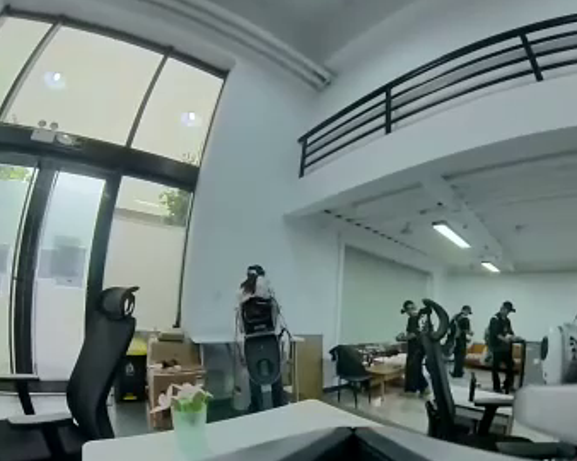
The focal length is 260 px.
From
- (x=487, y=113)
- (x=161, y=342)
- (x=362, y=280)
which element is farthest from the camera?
(x=362, y=280)

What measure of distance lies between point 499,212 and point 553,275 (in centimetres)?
272.8

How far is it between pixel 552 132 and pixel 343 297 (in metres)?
3.465

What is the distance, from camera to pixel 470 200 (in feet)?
9.019

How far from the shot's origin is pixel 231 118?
356.3 centimetres

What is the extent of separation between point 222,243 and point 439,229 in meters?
2.756

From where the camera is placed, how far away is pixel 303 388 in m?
3.056

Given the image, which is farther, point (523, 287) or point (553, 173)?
point (523, 287)

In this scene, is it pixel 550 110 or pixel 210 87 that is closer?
pixel 550 110

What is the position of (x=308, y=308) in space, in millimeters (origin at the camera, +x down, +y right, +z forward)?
(1100, 261, 3559)

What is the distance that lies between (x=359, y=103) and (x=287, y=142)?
1.247 meters

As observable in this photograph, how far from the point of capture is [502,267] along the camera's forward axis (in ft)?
13.584

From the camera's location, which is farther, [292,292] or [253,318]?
[292,292]

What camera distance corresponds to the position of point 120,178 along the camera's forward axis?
2.937 m

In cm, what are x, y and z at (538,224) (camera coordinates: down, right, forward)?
(-31.3, 359.9, 276.7)

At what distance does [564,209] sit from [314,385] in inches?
165.17

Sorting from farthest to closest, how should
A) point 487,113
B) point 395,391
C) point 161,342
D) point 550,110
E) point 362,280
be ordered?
point 362,280, point 395,391, point 161,342, point 487,113, point 550,110

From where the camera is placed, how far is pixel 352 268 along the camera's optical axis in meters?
4.236

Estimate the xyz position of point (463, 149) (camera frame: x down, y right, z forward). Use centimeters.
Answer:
(-69.3, 129.0, 171.9)

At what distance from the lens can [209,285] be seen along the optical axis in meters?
2.979

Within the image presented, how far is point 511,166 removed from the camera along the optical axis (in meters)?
1.955

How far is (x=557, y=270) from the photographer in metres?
3.419

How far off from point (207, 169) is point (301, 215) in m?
1.407
